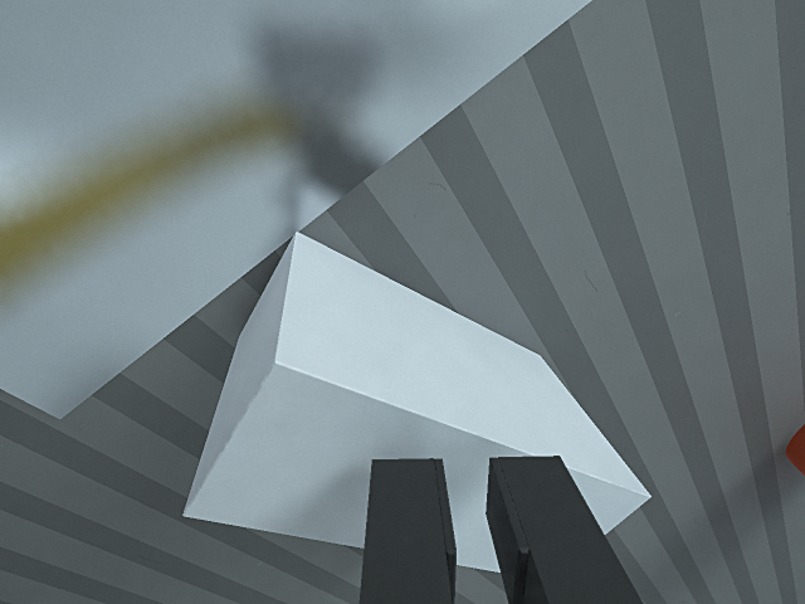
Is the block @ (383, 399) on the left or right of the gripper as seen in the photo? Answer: left
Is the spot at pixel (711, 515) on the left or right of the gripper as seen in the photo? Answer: right
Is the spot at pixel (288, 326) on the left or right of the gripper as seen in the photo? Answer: left
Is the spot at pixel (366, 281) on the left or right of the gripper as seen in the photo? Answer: left
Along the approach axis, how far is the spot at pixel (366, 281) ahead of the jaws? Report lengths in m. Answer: about 0.057 m
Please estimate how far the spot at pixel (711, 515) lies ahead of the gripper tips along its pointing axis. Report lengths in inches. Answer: about 5.9 in
